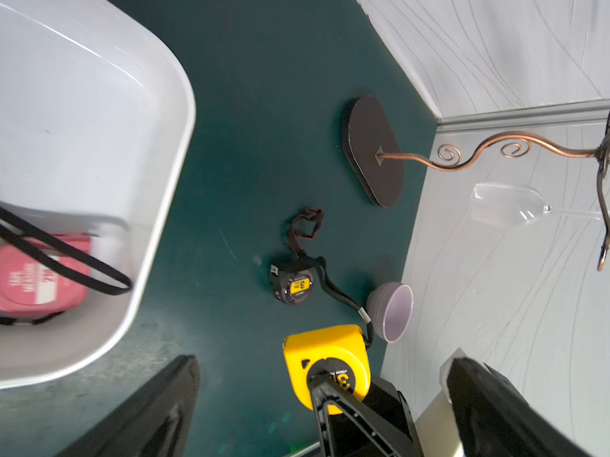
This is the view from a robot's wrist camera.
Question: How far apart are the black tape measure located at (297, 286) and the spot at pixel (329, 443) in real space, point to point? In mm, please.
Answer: 206 mm

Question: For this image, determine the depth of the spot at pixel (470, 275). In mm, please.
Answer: 585 mm

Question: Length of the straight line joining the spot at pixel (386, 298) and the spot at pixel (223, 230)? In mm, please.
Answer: 337 mm

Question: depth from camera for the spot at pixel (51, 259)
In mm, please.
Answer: 214 mm

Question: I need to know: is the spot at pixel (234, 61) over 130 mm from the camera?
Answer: yes

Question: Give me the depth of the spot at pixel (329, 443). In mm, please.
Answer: 182 mm

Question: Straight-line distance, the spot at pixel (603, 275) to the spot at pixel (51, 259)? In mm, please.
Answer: 770 mm

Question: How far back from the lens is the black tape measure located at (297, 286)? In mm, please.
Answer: 377 mm

